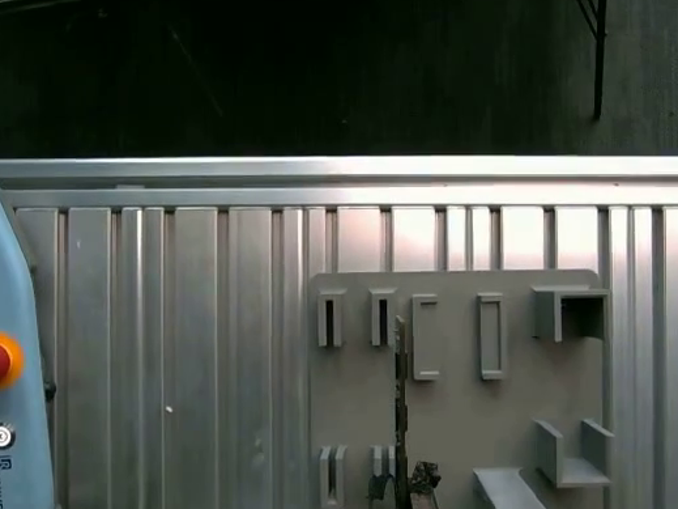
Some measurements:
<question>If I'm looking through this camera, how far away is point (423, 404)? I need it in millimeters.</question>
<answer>361 millimeters</answer>
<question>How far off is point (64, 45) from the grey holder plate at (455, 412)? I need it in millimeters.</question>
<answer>1335 millimeters</answer>
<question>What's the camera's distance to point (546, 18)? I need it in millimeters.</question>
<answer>1203 millimeters</answer>
